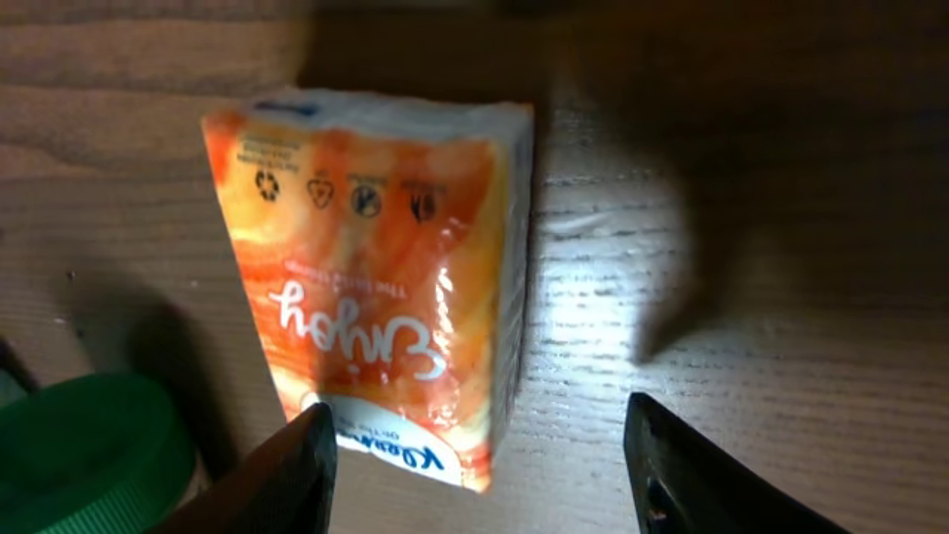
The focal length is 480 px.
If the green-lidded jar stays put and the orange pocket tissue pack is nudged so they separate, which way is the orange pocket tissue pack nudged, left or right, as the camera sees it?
Right.
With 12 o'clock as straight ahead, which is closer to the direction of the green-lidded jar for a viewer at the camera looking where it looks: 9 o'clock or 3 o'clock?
9 o'clock.
